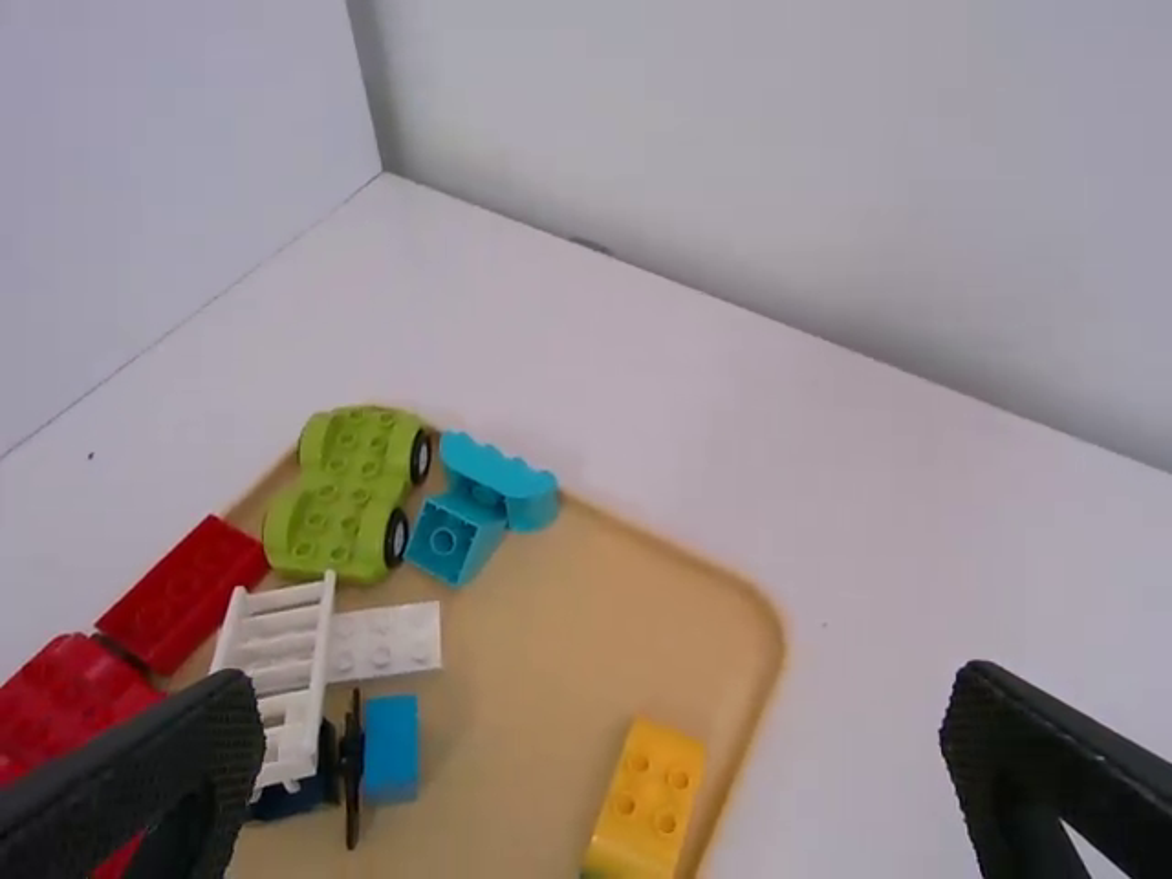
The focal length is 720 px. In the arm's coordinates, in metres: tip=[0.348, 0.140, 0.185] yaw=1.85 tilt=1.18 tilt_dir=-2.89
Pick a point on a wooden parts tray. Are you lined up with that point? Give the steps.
Wooden parts tray: at (552, 614)
Spot straight below the gripper: below the picture
Error right in the picture: about -0.014 m
Error up in the picture: about 0.127 m
Picture right, in the arm's axes = (cos(yaw), sin(yaw)) = (cos(1.85), sin(1.85)) = (-0.276, 0.961)
Picture up, in the arm's axes = (-sin(yaw), cos(yaw)) = (-0.961, -0.276)
Move = error right * picture right + error up * picture up = -0.014 * (-0.276, 0.961) + 0.127 * (-0.961, -0.276) = (-0.118, -0.049) m
Goal = tip + move = (0.348, 0.140) + (-0.118, -0.049) = (0.230, 0.091) m
Length of the move = sqrt((-0.118)^2 + (-0.049)^2) = 0.128 m
Lined up (within 0.02 m)? 0.128 >= 0.02, so no
